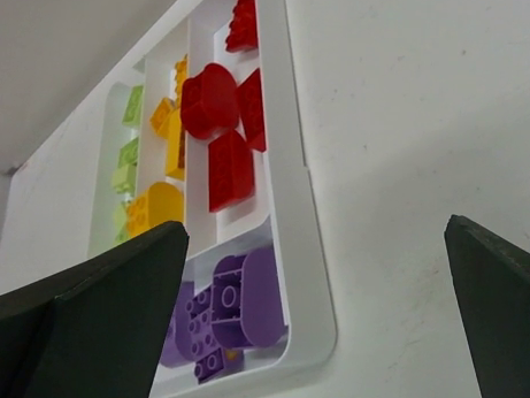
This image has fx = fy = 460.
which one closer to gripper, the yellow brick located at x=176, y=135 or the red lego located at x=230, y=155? The red lego
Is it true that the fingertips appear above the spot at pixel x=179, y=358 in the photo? Yes
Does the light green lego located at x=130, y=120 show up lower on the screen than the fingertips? No
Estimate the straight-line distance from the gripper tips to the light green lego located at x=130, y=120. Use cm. 42.2 centimetres
